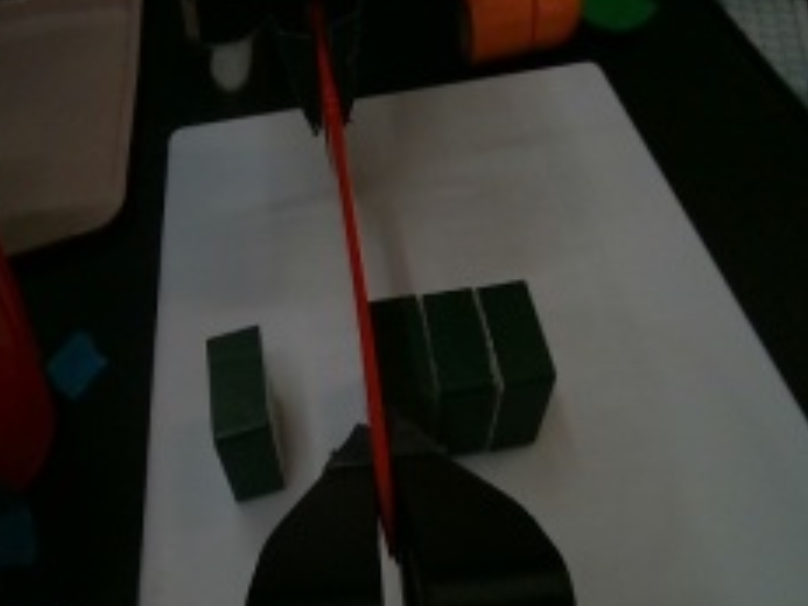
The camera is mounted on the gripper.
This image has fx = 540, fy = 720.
Edge to edge, the block located at (x=243, y=404) spans 20 mm.
Measured from the camera, the white cutting board is 206 mm away.
